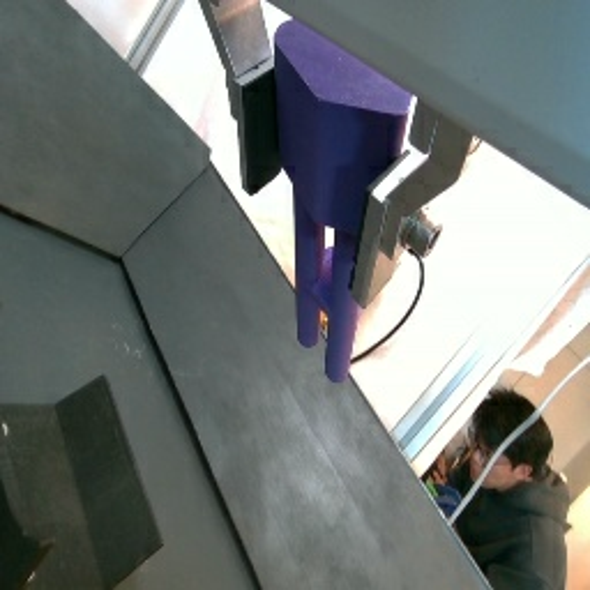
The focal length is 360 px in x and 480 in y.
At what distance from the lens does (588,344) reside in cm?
191.8

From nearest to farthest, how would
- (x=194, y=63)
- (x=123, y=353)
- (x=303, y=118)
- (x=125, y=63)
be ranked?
(x=303, y=118), (x=123, y=353), (x=125, y=63), (x=194, y=63)

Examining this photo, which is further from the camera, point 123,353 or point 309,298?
point 123,353

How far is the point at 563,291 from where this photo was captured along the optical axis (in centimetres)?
45.7

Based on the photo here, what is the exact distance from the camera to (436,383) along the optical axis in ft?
1.604

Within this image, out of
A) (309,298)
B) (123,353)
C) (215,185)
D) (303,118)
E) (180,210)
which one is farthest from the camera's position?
(215,185)

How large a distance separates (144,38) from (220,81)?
0.259 metres

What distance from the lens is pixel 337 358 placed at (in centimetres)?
20.6

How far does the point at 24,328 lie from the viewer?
32.0 centimetres

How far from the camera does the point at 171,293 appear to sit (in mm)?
493

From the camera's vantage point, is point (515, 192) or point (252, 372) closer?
point (252, 372)

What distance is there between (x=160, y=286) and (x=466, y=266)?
437 millimetres

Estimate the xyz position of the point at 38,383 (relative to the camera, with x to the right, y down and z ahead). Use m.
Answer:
(-0.208, 0.054, 0.297)

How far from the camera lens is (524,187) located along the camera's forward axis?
0.514m

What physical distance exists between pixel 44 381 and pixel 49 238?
18.0cm

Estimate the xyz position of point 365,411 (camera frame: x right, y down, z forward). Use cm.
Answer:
(9.8, 10.8, 45.6)

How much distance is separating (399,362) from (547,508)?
40.16 inches

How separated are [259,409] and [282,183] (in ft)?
1.141

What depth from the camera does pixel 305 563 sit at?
357mm

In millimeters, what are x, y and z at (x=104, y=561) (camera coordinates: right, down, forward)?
(-124, 134, 242)

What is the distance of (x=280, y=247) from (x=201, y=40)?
1.660 feet

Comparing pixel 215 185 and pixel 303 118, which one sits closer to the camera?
pixel 303 118

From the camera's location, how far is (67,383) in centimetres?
32.1
